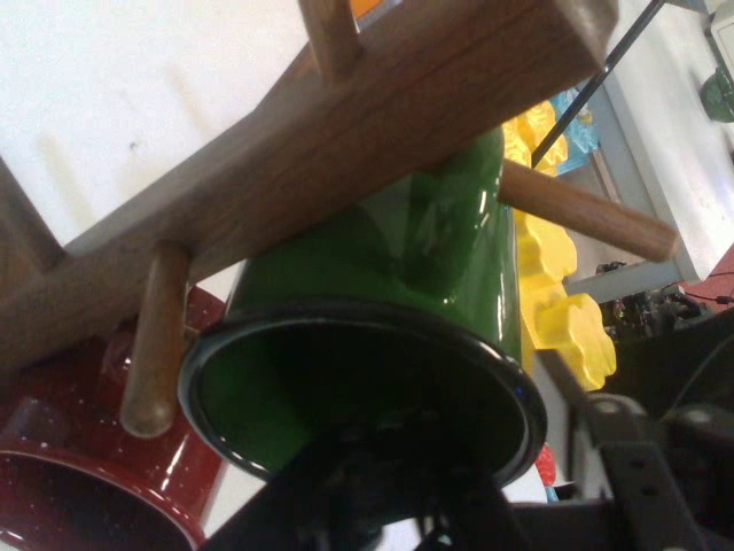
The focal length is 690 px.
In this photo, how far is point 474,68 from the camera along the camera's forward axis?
11.7 centimetres

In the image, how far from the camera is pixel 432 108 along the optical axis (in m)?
0.12

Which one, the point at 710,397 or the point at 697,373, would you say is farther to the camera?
the point at 710,397

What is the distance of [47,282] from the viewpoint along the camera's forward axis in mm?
209

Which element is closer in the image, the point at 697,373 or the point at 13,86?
the point at 13,86

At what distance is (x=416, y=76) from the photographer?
0.12 metres

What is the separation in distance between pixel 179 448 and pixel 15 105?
0.23 m

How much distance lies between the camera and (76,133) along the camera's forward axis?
38.7cm

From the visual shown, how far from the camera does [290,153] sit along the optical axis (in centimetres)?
14.0

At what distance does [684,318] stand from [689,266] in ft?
2.78

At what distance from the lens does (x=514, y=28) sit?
0.362 ft

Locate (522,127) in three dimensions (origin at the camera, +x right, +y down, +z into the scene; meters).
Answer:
(0.226, -0.215, 1.020)

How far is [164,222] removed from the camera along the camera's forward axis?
0.17 meters

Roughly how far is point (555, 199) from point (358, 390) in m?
0.08

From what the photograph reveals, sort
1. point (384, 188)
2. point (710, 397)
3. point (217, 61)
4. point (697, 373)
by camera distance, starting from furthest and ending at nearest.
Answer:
point (710, 397)
point (697, 373)
point (217, 61)
point (384, 188)

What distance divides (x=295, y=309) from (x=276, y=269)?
1.9 cm

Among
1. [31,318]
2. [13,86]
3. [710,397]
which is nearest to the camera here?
[31,318]

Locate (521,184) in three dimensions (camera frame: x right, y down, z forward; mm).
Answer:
(32, -19, 147)

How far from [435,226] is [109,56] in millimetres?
344

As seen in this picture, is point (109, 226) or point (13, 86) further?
point (13, 86)

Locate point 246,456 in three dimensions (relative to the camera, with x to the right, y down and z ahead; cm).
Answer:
(-3.2, 4.8, 18.4)

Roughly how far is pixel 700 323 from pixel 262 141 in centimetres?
105.5

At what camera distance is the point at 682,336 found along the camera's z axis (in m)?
1.04
